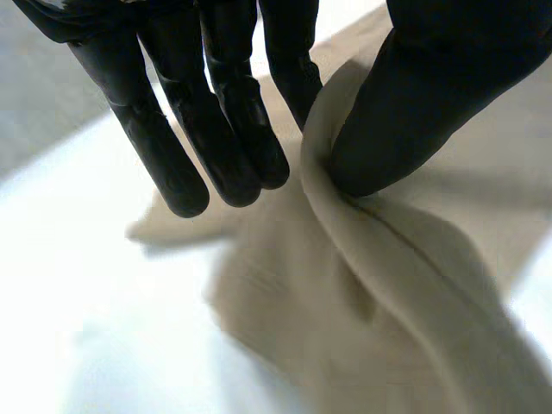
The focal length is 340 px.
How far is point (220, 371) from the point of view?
0.640 ft

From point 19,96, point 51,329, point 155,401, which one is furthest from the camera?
point 19,96

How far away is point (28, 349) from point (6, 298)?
101 millimetres

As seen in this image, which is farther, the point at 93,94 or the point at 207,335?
the point at 93,94

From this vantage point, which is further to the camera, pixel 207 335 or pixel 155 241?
pixel 155 241

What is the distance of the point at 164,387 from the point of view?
0.200 metres

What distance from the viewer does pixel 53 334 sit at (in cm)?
26.9

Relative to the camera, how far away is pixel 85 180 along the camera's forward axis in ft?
1.567

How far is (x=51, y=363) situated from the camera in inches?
9.73

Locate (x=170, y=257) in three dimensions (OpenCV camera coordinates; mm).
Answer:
(-88, 39, 280)

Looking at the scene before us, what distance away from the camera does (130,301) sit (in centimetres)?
26.1

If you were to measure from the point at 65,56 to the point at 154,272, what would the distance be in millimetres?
573

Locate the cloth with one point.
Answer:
(388, 302)

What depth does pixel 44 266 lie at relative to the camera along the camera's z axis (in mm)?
350

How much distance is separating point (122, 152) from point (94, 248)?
0.720 feet

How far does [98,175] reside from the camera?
0.474 meters

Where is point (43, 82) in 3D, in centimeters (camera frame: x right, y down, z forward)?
(-44.2, -24.2, 63.6)

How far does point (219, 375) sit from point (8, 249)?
37.8 cm
